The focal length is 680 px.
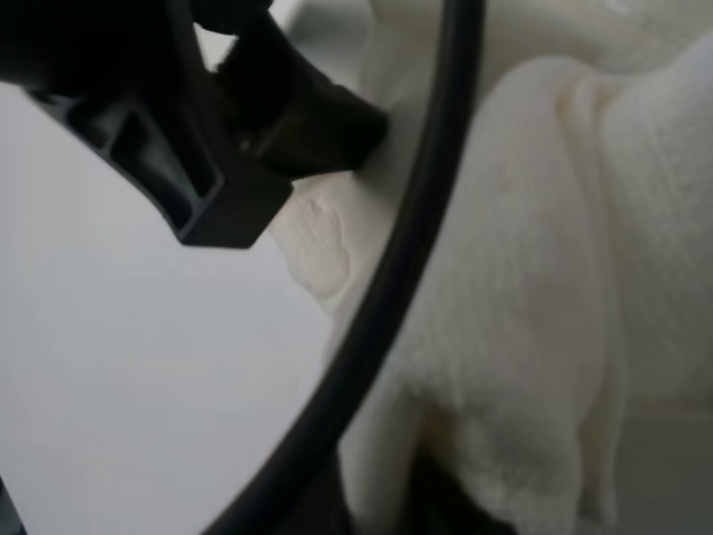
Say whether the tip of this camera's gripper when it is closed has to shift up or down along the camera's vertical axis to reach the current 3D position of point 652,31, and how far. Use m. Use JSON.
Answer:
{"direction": "up", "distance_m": 0.082}

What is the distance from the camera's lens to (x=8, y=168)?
1.218ft

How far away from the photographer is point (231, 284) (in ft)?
0.825

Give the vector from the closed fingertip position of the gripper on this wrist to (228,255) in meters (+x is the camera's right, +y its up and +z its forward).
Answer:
(-0.051, 0.035, 0.133)

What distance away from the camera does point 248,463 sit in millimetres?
247

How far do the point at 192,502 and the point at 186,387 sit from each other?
0.148 feet

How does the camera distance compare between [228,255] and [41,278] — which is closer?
[228,255]

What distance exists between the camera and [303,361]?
22.6cm

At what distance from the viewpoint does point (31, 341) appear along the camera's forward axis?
0.364 meters

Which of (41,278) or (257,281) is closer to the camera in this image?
(257,281)

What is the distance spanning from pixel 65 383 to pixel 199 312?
12.1cm

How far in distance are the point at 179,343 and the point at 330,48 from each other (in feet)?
0.435

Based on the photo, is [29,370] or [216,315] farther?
[29,370]

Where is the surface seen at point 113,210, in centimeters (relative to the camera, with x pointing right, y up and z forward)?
(-10.9, 2.7, 30.4)

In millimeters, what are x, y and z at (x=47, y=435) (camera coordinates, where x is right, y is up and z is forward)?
(-162, -86, 358)

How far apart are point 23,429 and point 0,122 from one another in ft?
0.555

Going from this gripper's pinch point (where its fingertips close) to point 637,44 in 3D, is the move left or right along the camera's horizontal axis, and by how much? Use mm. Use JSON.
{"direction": "right", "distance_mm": 59}

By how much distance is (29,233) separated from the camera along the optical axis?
0.357 metres

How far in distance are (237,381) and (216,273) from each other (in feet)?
0.136

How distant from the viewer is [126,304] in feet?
0.986

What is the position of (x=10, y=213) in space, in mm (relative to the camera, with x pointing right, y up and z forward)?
(-188, 30, 371)

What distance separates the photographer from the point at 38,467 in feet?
1.201

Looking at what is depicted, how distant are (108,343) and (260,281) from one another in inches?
4.34

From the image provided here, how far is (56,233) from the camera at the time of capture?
33.7 centimetres

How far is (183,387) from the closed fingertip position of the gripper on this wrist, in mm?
171
